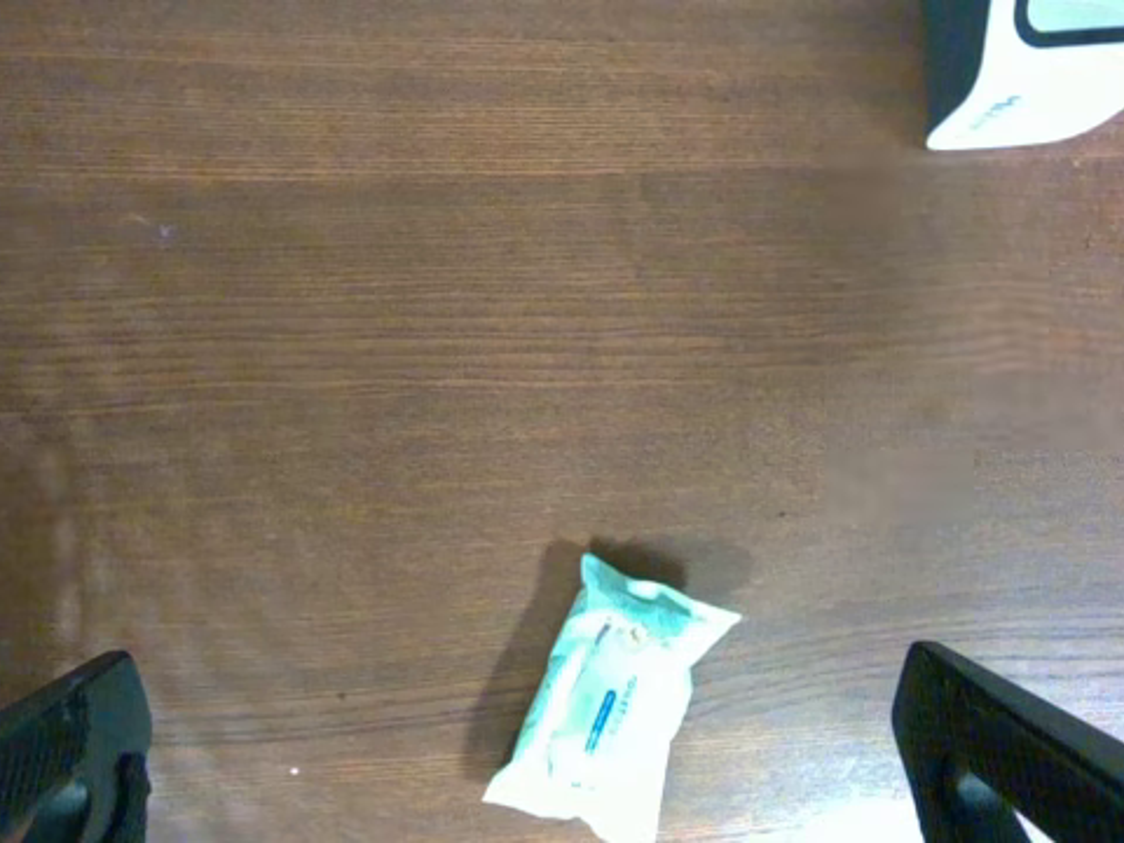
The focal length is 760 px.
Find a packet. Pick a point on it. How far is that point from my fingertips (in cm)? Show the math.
Where the fingertips would meet: pixel (519, 691), depth: about 9.5 cm
Packet: pixel (584, 771), depth: about 34.7 cm
Ahead = object depth - fingertip depth = 34.7 - 9.5 = 25.2 cm
Right of the fingertips: about 2.7 cm
Down from the fingertips: about 12.6 cm
Distance = sqrt(ahead^2 + right^2 + down^2) = sqrt(25.2^2 + 2.7^2 + 12.6^2) = 28.3 cm
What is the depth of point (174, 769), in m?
0.361
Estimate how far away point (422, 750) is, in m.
0.371
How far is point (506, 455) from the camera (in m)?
0.372
